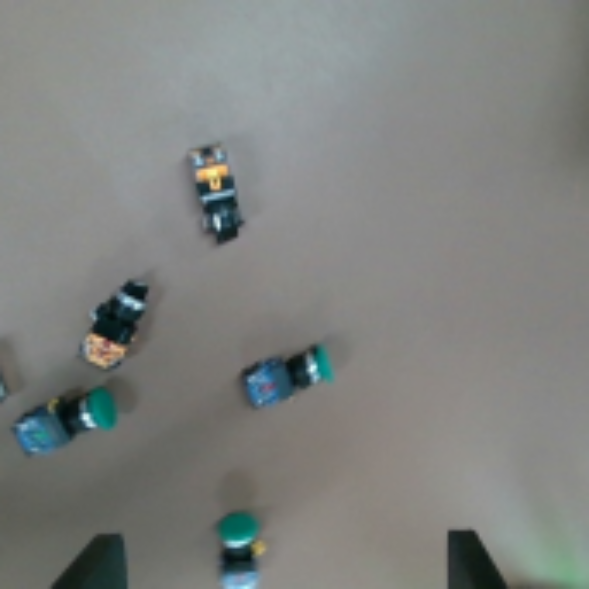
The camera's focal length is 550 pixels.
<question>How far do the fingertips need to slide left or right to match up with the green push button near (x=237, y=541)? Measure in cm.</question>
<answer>7.0 centimeters to the left.</answer>
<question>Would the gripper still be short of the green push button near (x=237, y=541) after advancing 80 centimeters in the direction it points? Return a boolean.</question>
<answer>False</answer>
